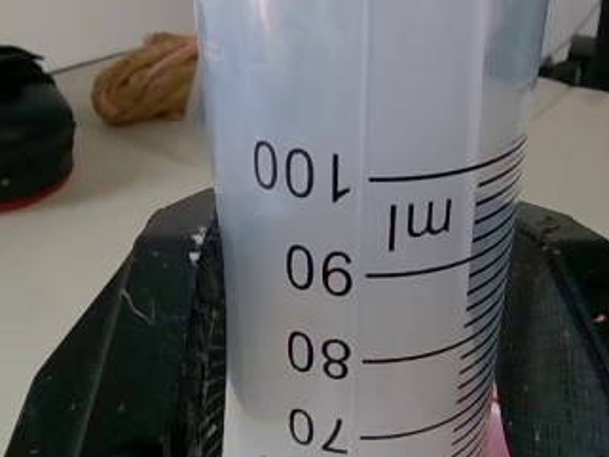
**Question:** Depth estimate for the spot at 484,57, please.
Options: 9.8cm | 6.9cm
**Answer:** 6.9cm

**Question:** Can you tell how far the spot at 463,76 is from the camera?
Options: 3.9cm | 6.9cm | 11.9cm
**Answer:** 6.9cm

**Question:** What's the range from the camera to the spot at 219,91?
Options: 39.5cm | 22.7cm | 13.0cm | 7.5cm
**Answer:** 7.5cm

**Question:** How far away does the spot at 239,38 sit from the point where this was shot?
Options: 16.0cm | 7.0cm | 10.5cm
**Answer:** 7.0cm

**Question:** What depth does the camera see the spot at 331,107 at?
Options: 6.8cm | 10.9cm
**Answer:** 6.8cm

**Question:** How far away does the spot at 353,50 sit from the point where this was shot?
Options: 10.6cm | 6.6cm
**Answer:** 6.6cm

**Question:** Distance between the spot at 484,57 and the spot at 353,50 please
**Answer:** 1.3cm

